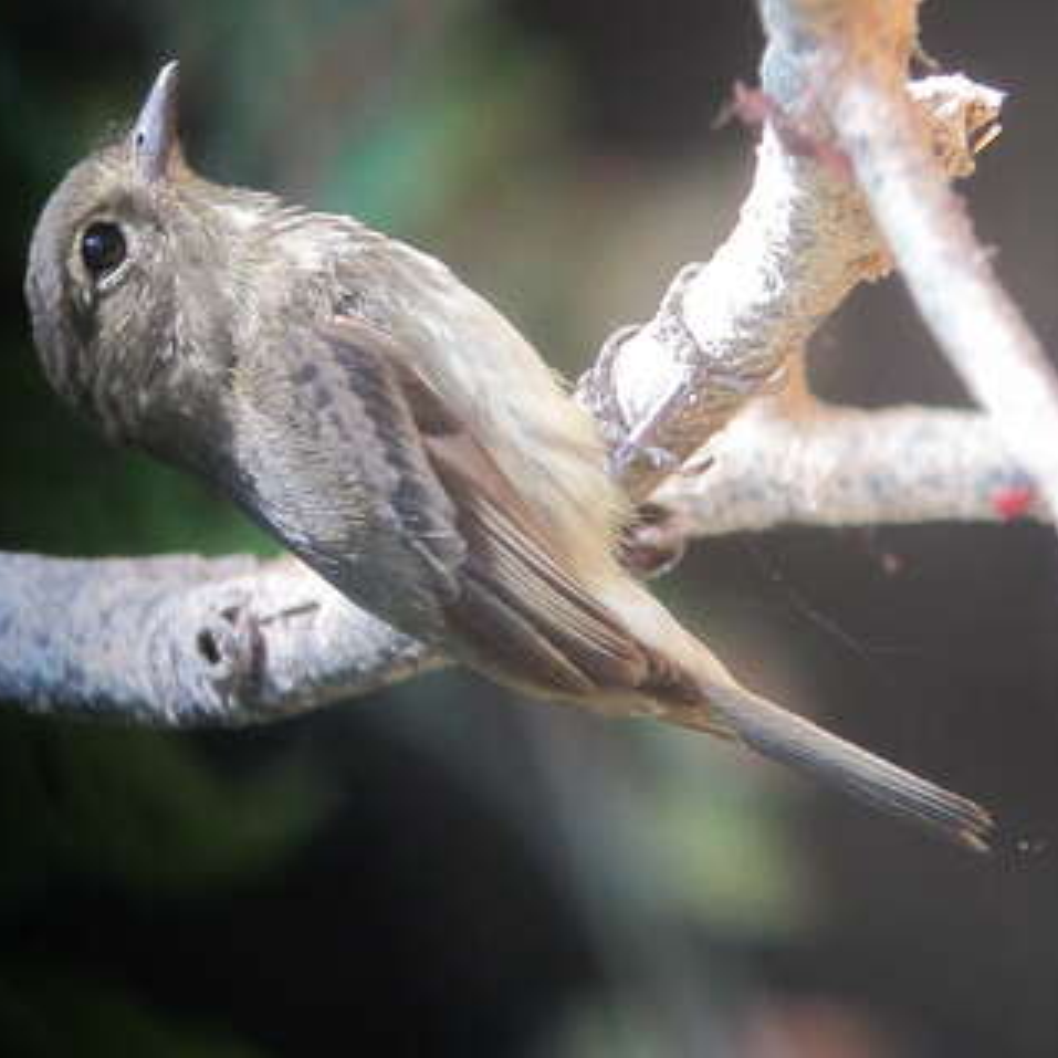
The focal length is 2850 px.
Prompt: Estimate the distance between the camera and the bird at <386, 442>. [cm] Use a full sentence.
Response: The photo places the bird at <386, 442> at a depth of 28.1 centimetres.

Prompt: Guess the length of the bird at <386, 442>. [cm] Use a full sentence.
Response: The longest side of the bird at <386, 442> is approximately 11.2 centimetres.

